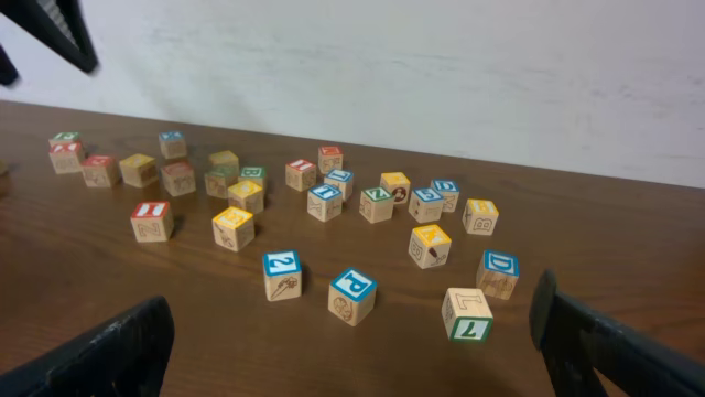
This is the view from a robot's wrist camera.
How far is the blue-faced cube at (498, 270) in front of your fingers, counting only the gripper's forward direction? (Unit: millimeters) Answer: 197 mm
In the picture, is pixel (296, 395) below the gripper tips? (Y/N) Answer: Y
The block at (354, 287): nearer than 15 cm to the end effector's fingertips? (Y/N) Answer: N
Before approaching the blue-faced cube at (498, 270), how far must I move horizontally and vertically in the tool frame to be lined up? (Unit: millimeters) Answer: 135 mm to the right and 125 mm down
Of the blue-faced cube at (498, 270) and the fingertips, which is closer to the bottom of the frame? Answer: the fingertips
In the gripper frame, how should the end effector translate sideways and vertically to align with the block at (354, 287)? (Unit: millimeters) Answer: 3 mm to the right and 118 mm down
